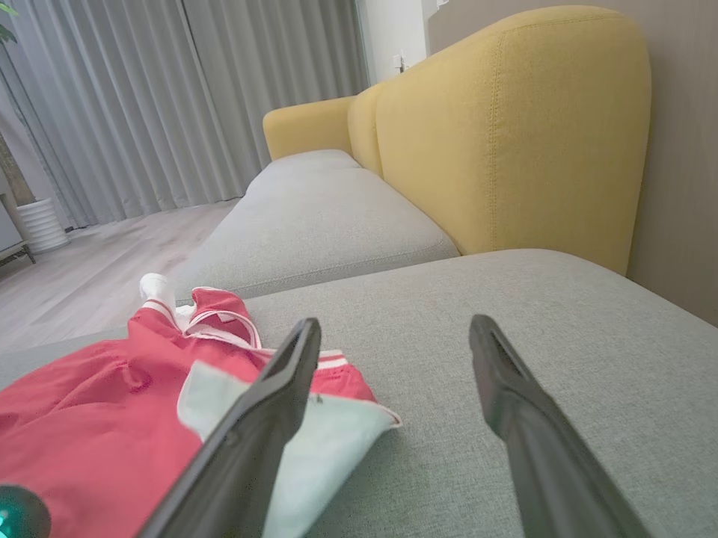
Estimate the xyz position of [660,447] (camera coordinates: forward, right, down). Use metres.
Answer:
(0.191, 0.178, 0.105)

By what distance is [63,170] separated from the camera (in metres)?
3.422

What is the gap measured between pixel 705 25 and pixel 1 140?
12.747ft

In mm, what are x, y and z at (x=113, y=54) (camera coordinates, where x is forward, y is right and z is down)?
(3206, -1985, -1740)

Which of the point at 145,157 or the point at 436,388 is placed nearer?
the point at 436,388

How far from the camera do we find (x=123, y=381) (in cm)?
29.8

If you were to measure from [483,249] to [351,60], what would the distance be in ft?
10.893

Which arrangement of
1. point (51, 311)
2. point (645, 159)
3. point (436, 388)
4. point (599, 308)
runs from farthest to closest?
point (51, 311) > point (645, 159) > point (599, 308) > point (436, 388)

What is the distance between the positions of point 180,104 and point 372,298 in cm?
362.3

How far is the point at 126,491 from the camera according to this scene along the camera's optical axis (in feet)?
0.689

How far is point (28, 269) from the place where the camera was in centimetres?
251.9

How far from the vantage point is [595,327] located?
0.297 m

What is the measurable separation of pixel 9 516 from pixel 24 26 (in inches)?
167.23

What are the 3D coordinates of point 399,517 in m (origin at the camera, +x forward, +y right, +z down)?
(0.184, 0.021, 0.133)

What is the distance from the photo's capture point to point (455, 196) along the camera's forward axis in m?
0.722

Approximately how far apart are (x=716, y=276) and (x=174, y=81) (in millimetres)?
3834

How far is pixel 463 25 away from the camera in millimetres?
1298

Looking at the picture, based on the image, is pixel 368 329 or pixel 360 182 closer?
pixel 368 329

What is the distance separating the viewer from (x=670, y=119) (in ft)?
1.783

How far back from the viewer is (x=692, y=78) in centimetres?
49.7

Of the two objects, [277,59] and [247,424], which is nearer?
[247,424]

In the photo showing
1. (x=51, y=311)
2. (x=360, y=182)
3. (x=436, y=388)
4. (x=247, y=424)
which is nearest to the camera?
(x=247, y=424)

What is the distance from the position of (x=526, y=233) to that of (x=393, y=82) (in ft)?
3.026
